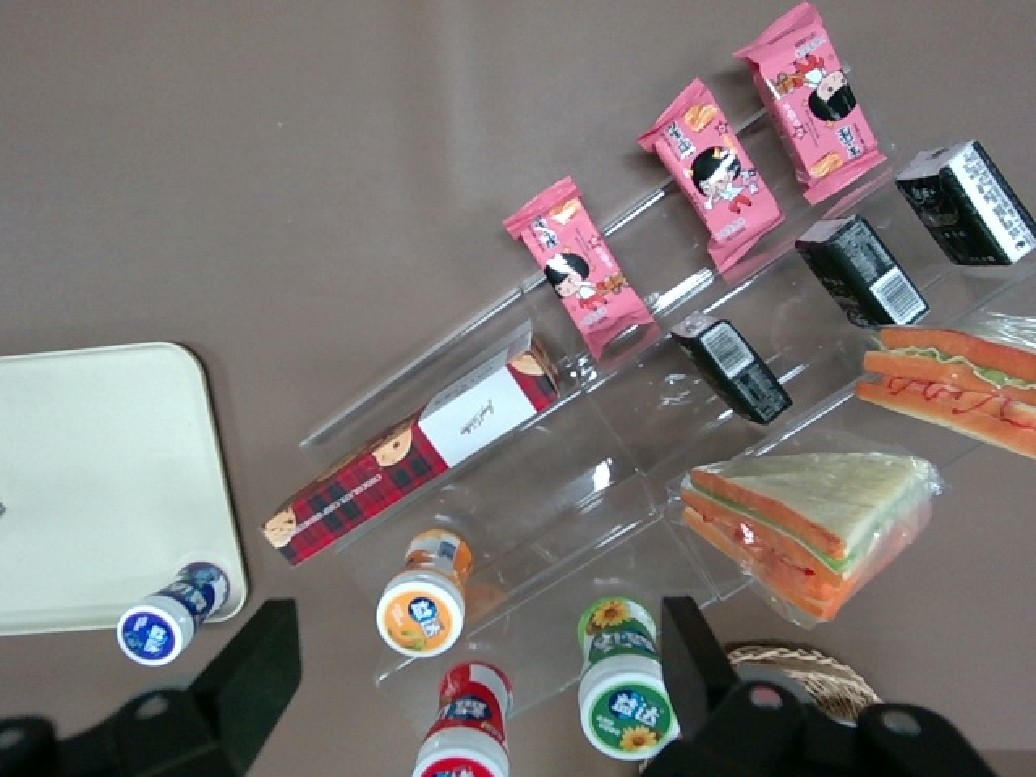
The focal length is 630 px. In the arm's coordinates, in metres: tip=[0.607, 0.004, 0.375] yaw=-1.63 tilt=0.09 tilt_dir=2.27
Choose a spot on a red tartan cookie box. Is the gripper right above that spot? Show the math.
Red tartan cookie box: pixel (512, 387)
Where the gripper would land: (539, 390)
Error right in the image ≈ -0.019 m
Error up in the image ≈ 0.002 m
Image right, in the arm's axes = (cos(yaw), sin(yaw)) = (cos(-1.63), sin(-1.63)) = (-0.059, -0.998)
Image up, in the arm's axes = (-sin(yaw), cos(yaw)) = (0.998, -0.059)
Move = error right × image right + error up × image up = -0.019 × (-0.059, -0.998) + 0.002 × (0.998, -0.059) = (0.003, 0.019) m
Target = tip + move = (0.607, 0.004) + (0.003, 0.019) = (0.610, 0.023) m
Distance to move = √(0.003² + 0.019²) = 0.019 m
Lined up (within 0.02 m)? 0.019 < 0.02, so yes
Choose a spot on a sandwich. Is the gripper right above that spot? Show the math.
Sandwich: pixel (965, 381)
Where the gripper would land: (539, 390)
Error right in the image ≈ 0.221 m
Error up in the image ≈ 0.020 m
Image right, in the arm's axes = (cos(yaw), sin(yaw)) = (cos(-1.63), sin(-1.63)) = (-0.059, -0.998)
Image up, in the arm's axes = (-sin(yaw), cos(yaw)) = (0.998, -0.059)
Move = error right × image right + error up × image up = 0.221 × (-0.059, -0.998) + 0.020 × (0.998, -0.059) = (0.007, -0.222) m
Target = tip + move = (0.607, 0.004) + (0.007, -0.222) = (0.614, -0.218) m
Distance to move = √(0.007² + (-0.222)²) = 0.222 m
Lined up (within 0.02 m)? 0.222 ≥ 0.02, so no
